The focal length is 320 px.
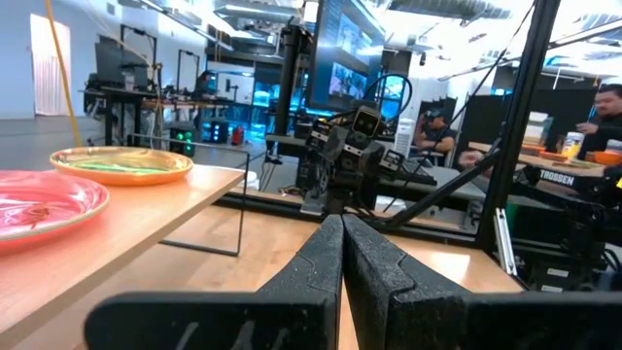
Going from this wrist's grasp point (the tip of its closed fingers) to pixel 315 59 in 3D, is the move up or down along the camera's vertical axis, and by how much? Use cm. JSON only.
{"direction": "up", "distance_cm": 38.8}

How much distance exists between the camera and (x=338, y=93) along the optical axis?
1173mm

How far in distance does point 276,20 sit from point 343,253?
5.598 meters

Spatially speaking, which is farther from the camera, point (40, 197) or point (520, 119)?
point (520, 119)

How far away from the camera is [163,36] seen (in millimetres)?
4659

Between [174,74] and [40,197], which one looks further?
[174,74]

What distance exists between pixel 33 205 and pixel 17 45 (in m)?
5.546

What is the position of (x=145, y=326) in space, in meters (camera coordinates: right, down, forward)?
(-0.020, 0.017, 0.036)

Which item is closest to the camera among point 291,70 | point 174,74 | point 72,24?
point 291,70

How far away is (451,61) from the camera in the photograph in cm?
490.4

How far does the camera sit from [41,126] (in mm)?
4460

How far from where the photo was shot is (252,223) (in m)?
0.692

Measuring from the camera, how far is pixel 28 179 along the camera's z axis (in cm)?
29.9

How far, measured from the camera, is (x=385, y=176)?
0.614m

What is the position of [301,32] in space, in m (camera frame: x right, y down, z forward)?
(-0.043, -0.525, 1.130)

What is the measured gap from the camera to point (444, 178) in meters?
1.203

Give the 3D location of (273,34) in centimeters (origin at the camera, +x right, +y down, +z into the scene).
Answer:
(-66.2, -237.3, 517.9)

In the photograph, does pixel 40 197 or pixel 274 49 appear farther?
pixel 274 49

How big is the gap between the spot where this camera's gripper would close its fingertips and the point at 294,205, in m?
0.691

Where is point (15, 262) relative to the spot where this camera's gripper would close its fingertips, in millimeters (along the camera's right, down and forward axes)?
(-191, 32, 79)

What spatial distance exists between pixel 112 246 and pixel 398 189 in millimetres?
921

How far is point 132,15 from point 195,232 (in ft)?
16.530

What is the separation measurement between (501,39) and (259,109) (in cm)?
380.7

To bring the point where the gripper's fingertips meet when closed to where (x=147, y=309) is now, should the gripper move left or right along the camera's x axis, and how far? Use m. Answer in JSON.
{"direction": "left", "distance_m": 0.029}

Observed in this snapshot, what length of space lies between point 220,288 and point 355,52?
1.061 metres

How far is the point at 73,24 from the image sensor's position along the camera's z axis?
13.399 feet

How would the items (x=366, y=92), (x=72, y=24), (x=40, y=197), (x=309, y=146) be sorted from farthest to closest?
(x=72, y=24) > (x=366, y=92) > (x=309, y=146) > (x=40, y=197)
